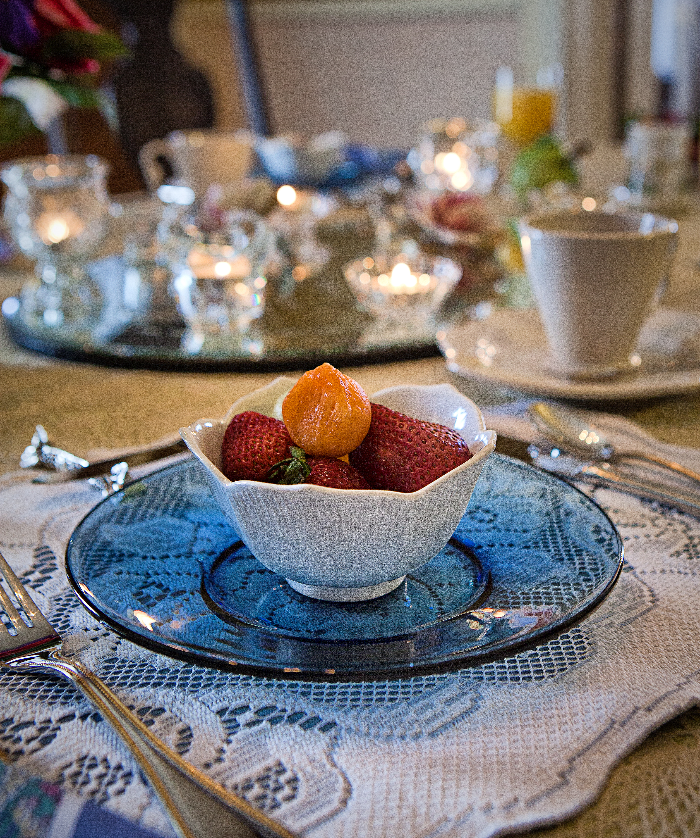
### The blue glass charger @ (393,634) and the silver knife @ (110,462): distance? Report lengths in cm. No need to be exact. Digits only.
20

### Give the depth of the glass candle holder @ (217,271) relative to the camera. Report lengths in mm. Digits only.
849

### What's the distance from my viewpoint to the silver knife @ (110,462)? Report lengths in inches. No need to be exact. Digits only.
24

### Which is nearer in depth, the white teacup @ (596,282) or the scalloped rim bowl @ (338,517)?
scalloped rim bowl

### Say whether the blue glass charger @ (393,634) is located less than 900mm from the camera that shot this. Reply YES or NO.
YES

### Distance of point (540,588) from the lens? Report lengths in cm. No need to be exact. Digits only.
49

